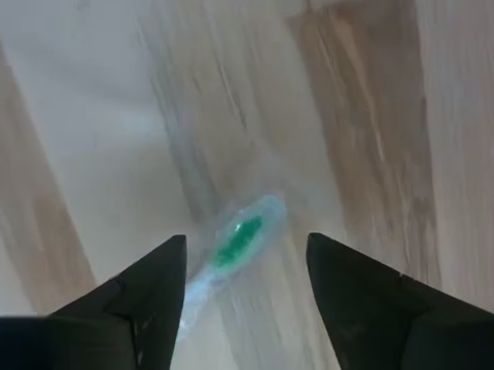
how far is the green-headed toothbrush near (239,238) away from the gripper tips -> around 1.4 centimeters
